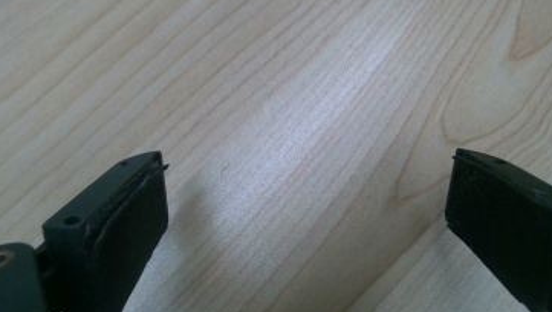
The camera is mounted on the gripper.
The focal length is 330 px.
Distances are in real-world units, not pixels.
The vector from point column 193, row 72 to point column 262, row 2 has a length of 1.6 in.
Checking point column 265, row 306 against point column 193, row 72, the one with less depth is point column 265, row 306.
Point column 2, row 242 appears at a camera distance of 4.3 in.
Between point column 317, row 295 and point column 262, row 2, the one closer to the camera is point column 317, row 295.
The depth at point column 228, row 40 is 5.0 in.
